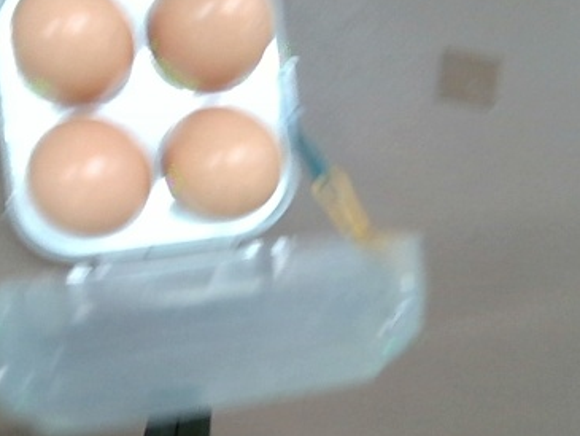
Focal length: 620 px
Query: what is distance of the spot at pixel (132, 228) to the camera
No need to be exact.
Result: 20 cm
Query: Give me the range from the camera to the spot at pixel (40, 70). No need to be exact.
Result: 19 cm
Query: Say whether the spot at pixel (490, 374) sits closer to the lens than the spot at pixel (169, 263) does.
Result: no
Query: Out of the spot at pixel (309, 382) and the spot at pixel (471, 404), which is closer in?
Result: the spot at pixel (309, 382)
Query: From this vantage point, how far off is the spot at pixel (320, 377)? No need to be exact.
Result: 17 cm
